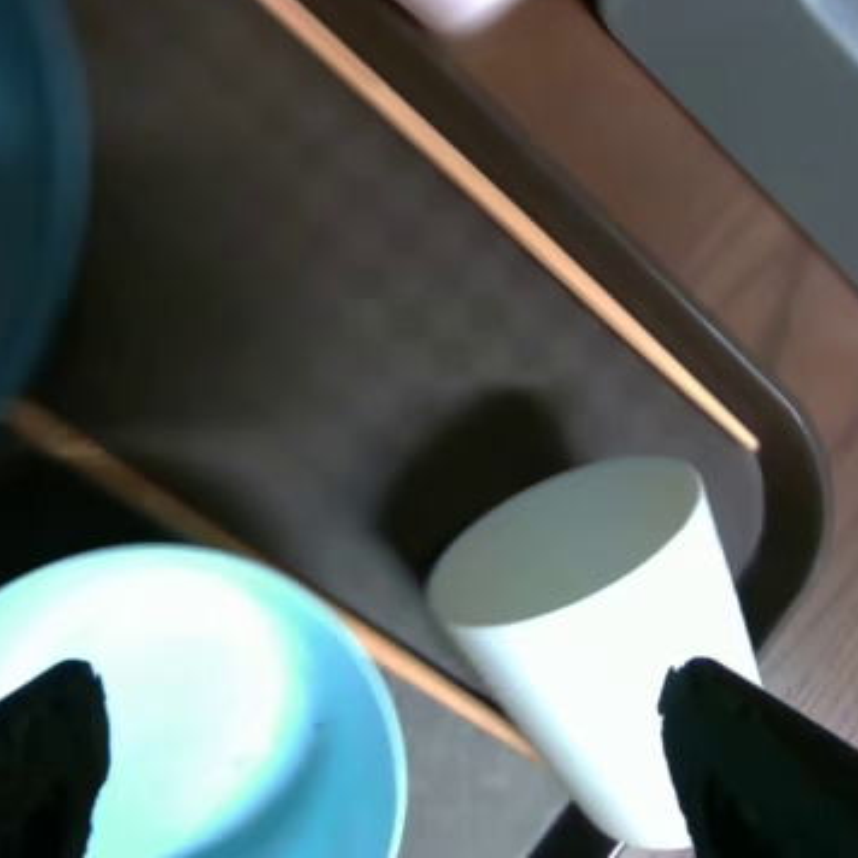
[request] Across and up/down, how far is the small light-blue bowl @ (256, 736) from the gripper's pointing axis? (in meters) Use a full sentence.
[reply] Move the gripper 0.036 m to the left and 0.107 m down.
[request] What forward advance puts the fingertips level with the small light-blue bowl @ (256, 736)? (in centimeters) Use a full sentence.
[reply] The axial distance from the jaws to the small light-blue bowl @ (256, 736) is 9.2 cm.
